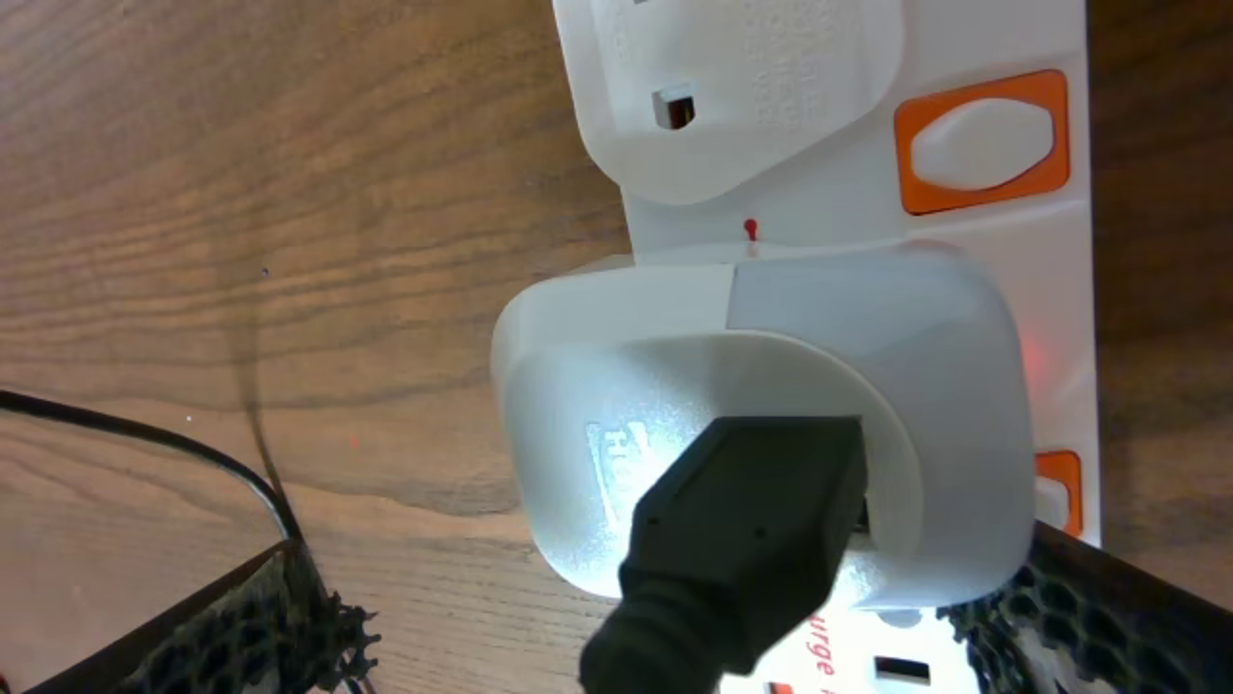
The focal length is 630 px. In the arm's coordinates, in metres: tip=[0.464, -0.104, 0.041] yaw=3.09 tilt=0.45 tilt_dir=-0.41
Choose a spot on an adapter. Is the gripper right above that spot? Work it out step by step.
Adapter: at (750, 367)
Spot straight below the gripper: (609, 573)
Gap right in the picture ~ 0.020 m
Gap up in the picture ~ 0.038 m
Picture right, in the arm's axes = (cos(yaw), sin(yaw)) = (cos(3.09), sin(3.09)) = (-0.999, 0.052)
Picture up, in the arm's axes = (-sin(yaw), cos(yaw)) = (-0.052, -0.999)
Move = gap right * picture right + gap up * picture up = 0.020 * (-0.999, 0.052) + 0.038 * (-0.052, -0.999) = (-0.022, -0.037) m
Goal = tip + move = (0.464, -0.104) + (-0.022, -0.037) = (0.442, -0.141) m
Distance to move = sqrt((-0.022)**2 + (-0.037)**2) = 0.043 m
Lined up (within 0.02 m)? 0.043 >= 0.02, so no
